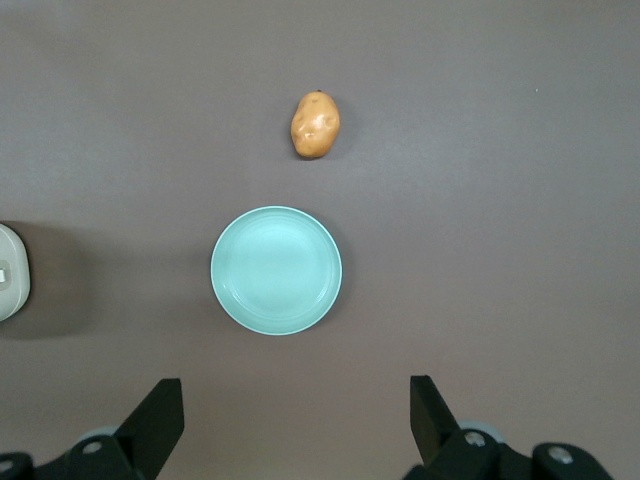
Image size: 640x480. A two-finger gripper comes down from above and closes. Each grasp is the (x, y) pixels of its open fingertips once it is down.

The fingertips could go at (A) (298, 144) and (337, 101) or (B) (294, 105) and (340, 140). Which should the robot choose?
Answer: B

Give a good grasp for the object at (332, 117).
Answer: [[288, 116], [343, 138]]

